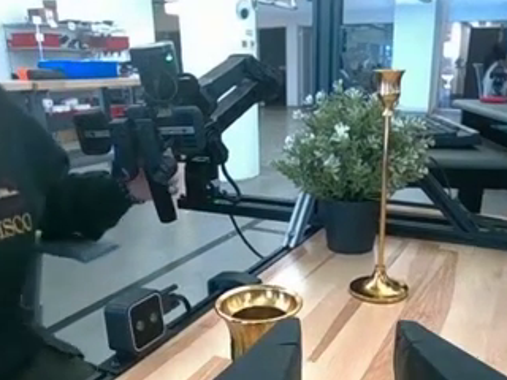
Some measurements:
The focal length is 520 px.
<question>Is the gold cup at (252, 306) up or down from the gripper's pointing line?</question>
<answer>down</answer>
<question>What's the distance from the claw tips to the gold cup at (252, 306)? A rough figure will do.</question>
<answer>about 0.10 metres</answer>
